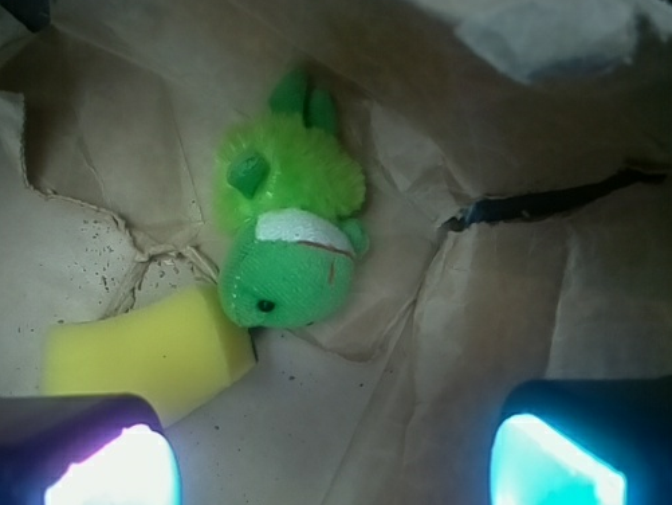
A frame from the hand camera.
I want the one farther from the camera, the green animal at (x=286, y=228) or pixel (x=188, y=82). Tell me briefly.
Pixel (x=188, y=82), I'd say.
Are the camera and pixel (x=433, y=168) less than 100 millimeters apart?
no
how far away is pixel (x=180, y=212) from the camera in this shot
A rough figure will do. Answer in a sentence.
The camera is 142 millimeters from pixel (x=180, y=212).
How far does pixel (x=272, y=301) lie from the point of view of this shot? A rough figure will do. Tell me briefly.
Approximately 113 millimeters.
